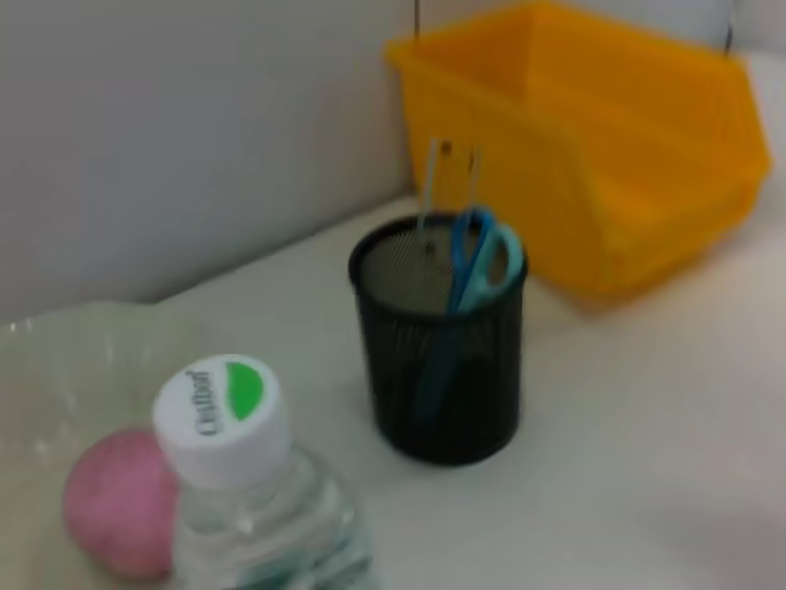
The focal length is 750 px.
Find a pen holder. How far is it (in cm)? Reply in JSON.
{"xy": [448, 357], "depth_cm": 33.3}
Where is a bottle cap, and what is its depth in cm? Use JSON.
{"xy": [222, 419], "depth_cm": 18.6}
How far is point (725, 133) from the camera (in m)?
0.473
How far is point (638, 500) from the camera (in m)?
0.366
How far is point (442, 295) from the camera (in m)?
0.399
